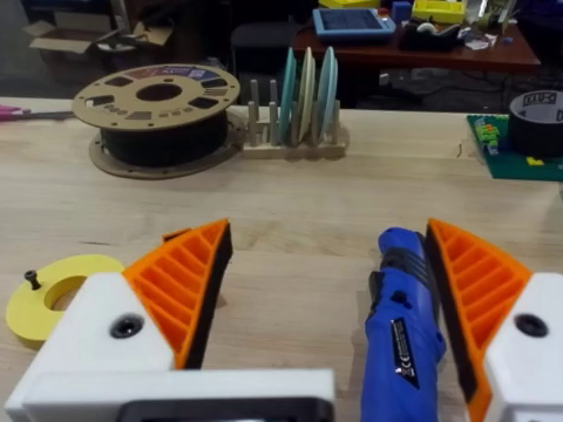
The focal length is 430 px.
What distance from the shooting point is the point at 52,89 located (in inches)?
111.19

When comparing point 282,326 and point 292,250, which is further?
point 292,250

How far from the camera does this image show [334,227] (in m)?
0.434

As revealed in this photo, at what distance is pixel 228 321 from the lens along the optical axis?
351 mm

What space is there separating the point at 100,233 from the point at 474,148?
1.508 feet

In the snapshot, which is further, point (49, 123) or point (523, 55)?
point (523, 55)

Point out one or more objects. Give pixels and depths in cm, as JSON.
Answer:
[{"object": "small dark screw", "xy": [31, 279], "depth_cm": 36.2}]

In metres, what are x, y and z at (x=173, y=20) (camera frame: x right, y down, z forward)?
(-0.759, -1.344, 3.070)

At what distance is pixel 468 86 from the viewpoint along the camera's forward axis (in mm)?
2743

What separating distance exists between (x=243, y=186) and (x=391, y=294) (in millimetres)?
240

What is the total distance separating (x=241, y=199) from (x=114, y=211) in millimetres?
133

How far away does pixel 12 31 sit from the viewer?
3.392 meters

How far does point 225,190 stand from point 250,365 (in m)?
0.226

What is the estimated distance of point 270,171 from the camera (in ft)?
1.711

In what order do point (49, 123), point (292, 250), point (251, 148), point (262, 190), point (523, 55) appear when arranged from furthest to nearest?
point (523, 55)
point (49, 123)
point (251, 148)
point (262, 190)
point (292, 250)

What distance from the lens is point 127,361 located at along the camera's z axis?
0.384ft

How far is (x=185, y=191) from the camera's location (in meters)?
0.495

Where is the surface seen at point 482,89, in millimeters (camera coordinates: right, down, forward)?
(1310, -793, 2686)
